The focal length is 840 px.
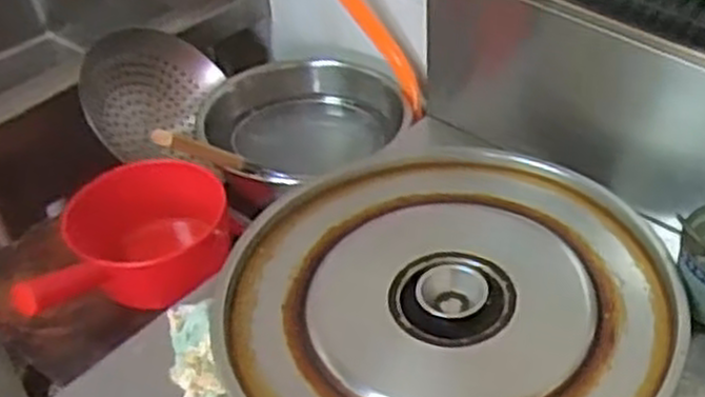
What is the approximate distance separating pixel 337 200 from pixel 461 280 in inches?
7.50

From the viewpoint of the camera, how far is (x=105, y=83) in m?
1.33

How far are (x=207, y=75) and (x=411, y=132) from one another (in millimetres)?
404

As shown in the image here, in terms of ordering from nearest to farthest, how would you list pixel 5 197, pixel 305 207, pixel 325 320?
pixel 325 320, pixel 305 207, pixel 5 197

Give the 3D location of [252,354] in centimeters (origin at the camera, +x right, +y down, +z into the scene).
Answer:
(-9.4, 15.0, 81.4)

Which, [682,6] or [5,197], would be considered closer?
[682,6]

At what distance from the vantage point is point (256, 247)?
0.92m

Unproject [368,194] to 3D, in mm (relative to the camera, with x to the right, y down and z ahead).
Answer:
(21, -3, 966)

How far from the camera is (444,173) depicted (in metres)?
0.97

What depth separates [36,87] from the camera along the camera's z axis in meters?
1.52

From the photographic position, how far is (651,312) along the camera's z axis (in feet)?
2.64

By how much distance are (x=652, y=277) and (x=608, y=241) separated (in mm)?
66

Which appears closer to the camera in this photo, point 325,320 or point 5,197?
point 325,320

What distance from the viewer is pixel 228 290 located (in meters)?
0.87

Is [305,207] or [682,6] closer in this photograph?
[682,6]

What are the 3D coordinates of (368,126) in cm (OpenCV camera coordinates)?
(3.1, -11.3, 138.3)

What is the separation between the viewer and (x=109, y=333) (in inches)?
43.69

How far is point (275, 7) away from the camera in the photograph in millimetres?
1562

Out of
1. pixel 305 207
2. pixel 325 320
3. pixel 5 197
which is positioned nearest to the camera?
pixel 325 320

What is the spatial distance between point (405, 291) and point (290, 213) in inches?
6.78

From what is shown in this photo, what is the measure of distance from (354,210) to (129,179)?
1.116ft

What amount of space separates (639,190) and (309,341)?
457mm

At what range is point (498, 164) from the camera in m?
0.96
